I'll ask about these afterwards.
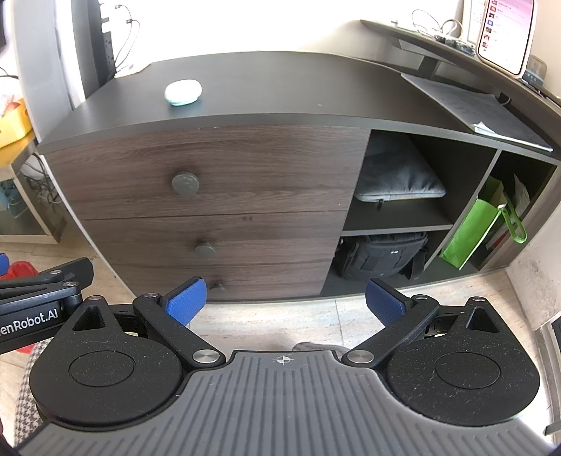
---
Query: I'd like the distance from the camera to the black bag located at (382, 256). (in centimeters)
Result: I'd estimate 67 cm.
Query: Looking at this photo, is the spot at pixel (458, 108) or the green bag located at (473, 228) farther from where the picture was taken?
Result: That's the green bag located at (473, 228).
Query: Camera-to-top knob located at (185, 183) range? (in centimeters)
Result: The top knob located at (185, 183) sits about 37 cm away.
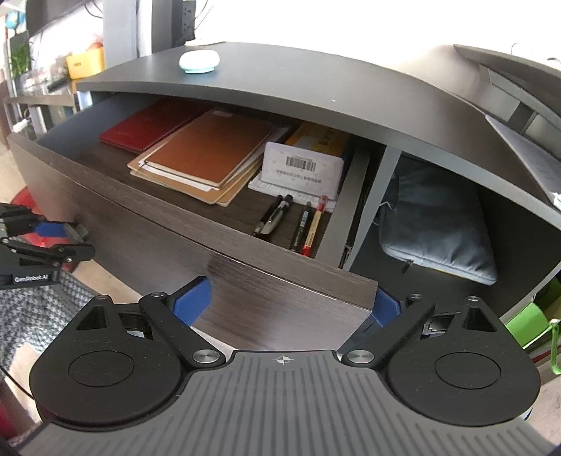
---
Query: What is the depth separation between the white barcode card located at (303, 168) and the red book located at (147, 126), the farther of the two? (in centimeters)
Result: Around 13 cm deeper.
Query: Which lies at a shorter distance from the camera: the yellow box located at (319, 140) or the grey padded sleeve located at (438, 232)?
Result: The yellow box, by the look of it.
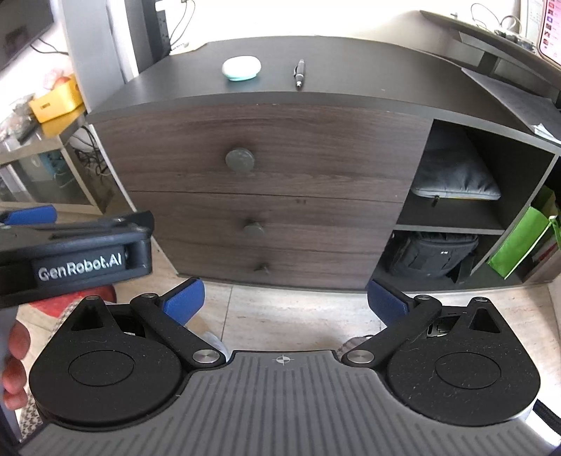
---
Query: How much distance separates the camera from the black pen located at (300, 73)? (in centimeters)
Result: I'd say 34 cm.
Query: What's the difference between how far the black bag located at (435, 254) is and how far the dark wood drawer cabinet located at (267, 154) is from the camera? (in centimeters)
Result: 21 cm more distance.
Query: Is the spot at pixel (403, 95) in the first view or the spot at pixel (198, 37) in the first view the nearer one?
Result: The spot at pixel (403, 95) in the first view, it seems.
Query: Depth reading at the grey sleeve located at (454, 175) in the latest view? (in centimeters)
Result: About 51 cm.
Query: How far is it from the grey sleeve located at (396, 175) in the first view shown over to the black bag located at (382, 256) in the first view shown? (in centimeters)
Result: Somewhere around 22 cm.
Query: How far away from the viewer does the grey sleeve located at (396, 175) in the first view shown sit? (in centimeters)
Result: Maybe 60 cm.
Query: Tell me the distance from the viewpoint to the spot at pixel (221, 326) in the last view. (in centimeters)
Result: Roughly 70 cm.
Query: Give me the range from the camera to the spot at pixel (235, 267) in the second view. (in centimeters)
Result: Around 13 cm.
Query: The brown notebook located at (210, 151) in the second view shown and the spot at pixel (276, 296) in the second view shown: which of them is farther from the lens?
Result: The brown notebook located at (210, 151) in the second view shown is farther.
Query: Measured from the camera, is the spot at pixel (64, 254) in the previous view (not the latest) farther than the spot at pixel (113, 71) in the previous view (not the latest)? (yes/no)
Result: no
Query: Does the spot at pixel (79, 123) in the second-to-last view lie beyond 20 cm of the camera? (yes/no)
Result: yes
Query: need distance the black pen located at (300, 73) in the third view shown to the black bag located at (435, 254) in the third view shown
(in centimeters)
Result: Close to 54 cm.
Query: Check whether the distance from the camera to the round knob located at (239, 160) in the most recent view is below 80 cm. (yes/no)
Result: yes
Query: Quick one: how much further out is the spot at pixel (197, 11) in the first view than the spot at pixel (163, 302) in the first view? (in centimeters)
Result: Approximately 42 cm.
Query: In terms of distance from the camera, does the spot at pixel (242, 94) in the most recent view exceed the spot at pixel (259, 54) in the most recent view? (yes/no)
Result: no
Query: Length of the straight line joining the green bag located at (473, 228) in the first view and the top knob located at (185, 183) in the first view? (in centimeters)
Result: Estimated: 84 cm.
